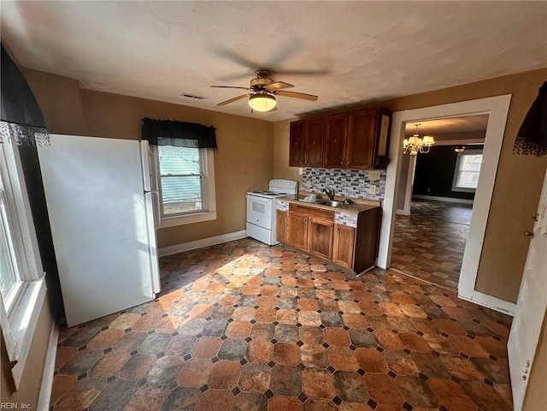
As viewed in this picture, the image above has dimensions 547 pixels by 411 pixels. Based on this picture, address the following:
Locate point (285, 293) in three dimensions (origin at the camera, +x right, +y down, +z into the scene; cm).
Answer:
(14, 100, 260)

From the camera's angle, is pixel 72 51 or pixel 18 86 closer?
pixel 18 86

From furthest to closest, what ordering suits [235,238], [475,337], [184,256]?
[235,238] > [184,256] > [475,337]

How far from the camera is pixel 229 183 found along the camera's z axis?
13.7 ft

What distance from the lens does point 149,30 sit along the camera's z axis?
148 cm

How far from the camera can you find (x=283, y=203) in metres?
3.83

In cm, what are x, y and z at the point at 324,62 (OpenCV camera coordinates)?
(42, -119, 190)

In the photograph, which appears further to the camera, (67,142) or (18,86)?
(67,142)

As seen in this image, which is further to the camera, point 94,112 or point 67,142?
point 94,112

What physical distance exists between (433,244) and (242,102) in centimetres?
416

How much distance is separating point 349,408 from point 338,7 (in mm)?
2320

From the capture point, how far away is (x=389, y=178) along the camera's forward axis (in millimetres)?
3049

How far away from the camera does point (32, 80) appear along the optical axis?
6.94 feet

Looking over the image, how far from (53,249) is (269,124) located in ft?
12.3

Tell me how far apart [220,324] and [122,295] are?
1023mm

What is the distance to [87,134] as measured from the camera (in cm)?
273

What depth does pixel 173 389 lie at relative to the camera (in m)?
1.51

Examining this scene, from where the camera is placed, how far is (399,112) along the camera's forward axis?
288cm

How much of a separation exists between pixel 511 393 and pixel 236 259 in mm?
2949

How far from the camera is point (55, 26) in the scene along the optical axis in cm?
145

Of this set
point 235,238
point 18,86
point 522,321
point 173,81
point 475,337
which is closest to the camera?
point 18,86

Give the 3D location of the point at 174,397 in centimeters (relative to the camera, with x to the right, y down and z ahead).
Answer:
(-63, 123, 146)

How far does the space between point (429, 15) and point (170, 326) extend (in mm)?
2929
